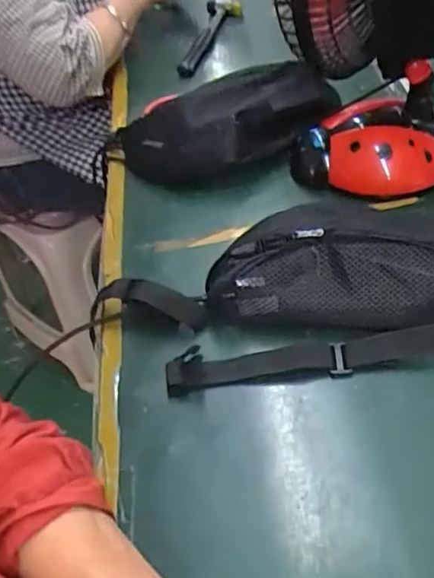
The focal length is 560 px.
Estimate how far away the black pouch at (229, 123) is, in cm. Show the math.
Opposite edges: (127, 167), (327, 81)
True size ≈ 26.6 cm
Apparent size = sqrt((327 - 127)^2 + (167 - 81)^2) = 218 px
Distance from the camera = focal length * true size / apparent size = 560 * 26.6 / 218 = 68.3 cm
